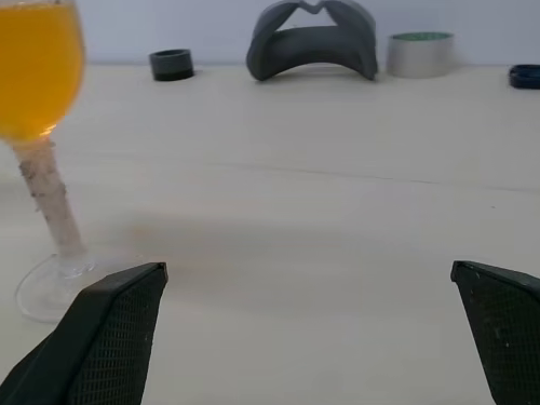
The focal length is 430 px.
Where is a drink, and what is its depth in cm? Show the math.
Pixel: (4, 63)
Endpoints: (5, 4), (5, 139)
Size in the image = 139 - 4 = 135 px
Actual size: about 5.0 cm
Distance = focal length * actual size / size in the image = 430 * 5.0 / 135 = 15.9 cm
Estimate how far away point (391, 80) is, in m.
0.509
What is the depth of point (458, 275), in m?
0.101
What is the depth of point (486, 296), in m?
0.089
